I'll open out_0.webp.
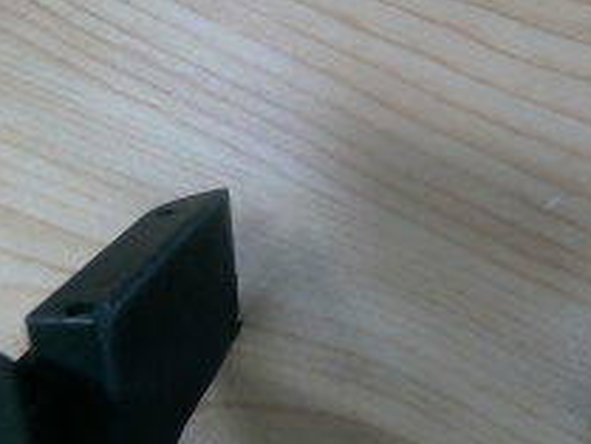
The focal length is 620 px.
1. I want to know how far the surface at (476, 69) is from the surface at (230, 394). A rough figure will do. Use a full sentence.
The vector from the surface at (476, 69) to the surface at (230, 394) has a length of 8 centimeters.
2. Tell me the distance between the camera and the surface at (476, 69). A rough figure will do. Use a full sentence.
The surface at (476, 69) lies at roughly 12 centimeters from the camera.
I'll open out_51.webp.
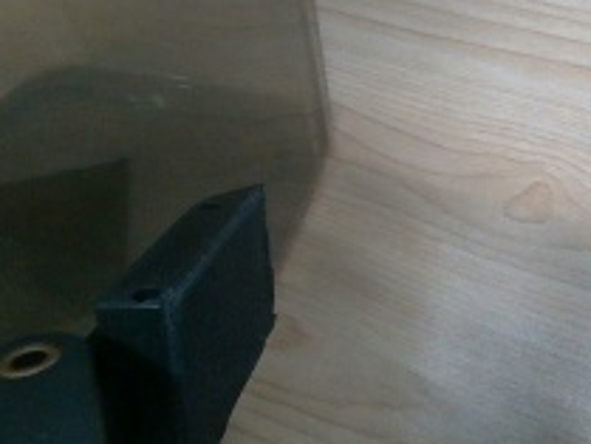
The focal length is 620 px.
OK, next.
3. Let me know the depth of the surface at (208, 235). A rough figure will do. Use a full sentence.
From the lens, the surface at (208, 235) is about 9 centimeters away.
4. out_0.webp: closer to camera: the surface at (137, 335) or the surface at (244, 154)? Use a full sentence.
Of the surface at (137, 335) and the surface at (244, 154), nearest the camera position is the surface at (137, 335).
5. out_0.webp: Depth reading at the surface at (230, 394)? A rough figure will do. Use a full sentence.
As far as I can tell, the surface at (230, 394) is 10 centimeters from the camera.
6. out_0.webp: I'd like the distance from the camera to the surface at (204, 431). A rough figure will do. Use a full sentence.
The z-distance from the camera to the surface at (204, 431) is 10 centimeters.
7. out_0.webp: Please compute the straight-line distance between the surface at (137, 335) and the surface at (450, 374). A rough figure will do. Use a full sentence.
A straight line from the surface at (137, 335) to the surface at (450, 374) would be 5 centimeters long.
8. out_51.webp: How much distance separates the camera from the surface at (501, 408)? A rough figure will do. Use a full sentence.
The distance from the camera to the surface at (501, 408) is 13 centimeters.
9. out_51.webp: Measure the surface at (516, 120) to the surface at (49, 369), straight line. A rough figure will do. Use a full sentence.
The real-world distance between the surface at (516, 120) and the surface at (49, 369) is approximately 15 centimeters.
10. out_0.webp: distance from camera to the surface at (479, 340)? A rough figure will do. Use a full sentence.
Seen from the camera, the surface at (479, 340) lies at a depth of 10 centimeters.
